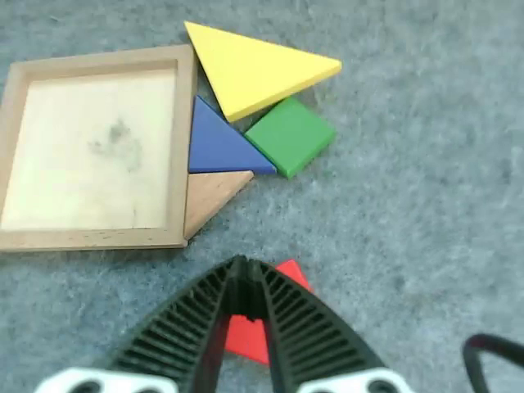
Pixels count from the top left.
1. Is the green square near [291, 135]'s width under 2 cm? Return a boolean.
false
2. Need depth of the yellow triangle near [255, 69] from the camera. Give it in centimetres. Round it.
20 cm
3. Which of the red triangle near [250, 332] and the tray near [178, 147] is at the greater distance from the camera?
the tray
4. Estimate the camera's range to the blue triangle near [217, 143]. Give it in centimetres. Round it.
20 cm
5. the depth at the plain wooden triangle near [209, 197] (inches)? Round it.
7 in
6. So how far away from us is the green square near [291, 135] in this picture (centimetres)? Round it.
19 cm
